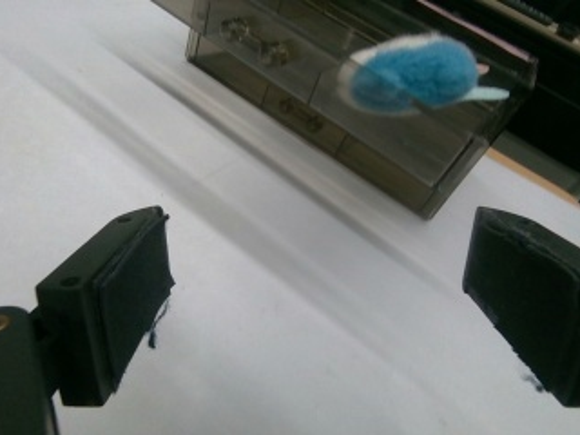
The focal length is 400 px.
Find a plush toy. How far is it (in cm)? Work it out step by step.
Position in the image: (421, 67)
Opposite edges: (340, 86), (478, 63)
Size in the image = √((478 - 340)² + (86 - 63)²) = 140 px
Physical size ≈ 6.2 cm
Depth = focal length × physical size / size in the image = 400 × 6.2 / 140 = 17.7 cm
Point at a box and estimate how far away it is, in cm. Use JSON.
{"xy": [274, 48], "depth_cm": 18.4}
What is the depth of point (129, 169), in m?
0.213
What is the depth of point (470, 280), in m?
0.099
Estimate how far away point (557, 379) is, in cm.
7.3
